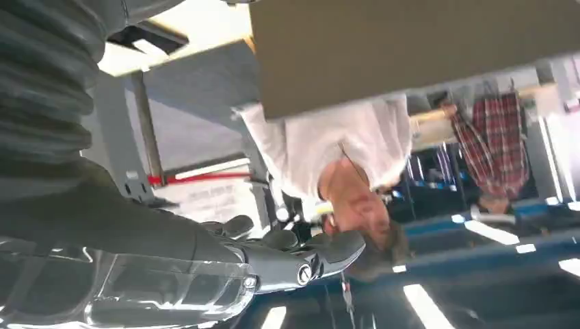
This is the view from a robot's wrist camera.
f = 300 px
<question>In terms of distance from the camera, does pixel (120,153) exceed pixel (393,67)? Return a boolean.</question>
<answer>true</answer>
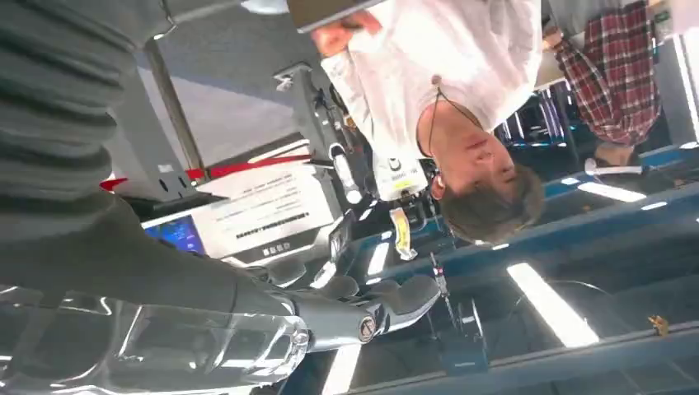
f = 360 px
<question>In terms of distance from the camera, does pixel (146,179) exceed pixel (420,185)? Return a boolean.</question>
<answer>false</answer>
